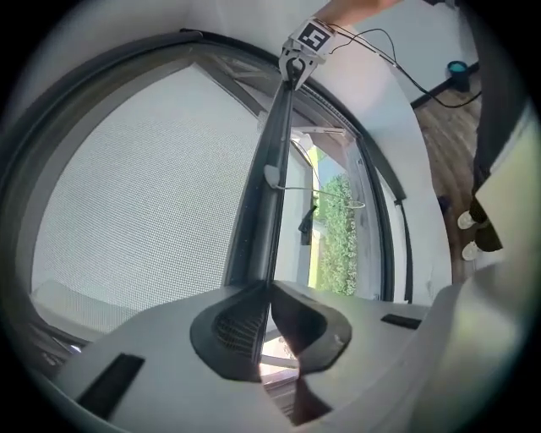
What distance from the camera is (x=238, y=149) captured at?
0.38 m

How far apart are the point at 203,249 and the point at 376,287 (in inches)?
18.58

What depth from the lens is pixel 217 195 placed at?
30.3 centimetres

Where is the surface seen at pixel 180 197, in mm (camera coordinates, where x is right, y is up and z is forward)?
(-193, 39, 238)

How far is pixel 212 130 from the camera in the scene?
31.3 centimetres

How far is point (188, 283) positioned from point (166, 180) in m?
0.22

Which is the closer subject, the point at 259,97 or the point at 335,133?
the point at 259,97

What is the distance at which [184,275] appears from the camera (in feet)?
0.71

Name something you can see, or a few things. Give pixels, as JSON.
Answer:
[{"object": "bar", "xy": [275, 170]}]

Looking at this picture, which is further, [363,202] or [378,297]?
[363,202]

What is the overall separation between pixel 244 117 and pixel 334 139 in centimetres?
43.4

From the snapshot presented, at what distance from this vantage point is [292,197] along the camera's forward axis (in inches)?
21.65

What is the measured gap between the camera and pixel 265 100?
1.375 ft

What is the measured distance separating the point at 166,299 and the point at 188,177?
26.2cm

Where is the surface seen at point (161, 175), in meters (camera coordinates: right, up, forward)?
(-0.229, 0.084, 0.211)

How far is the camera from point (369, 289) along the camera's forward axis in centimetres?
29.6

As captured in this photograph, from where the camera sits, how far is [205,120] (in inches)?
11.79

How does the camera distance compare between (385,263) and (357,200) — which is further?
(357,200)
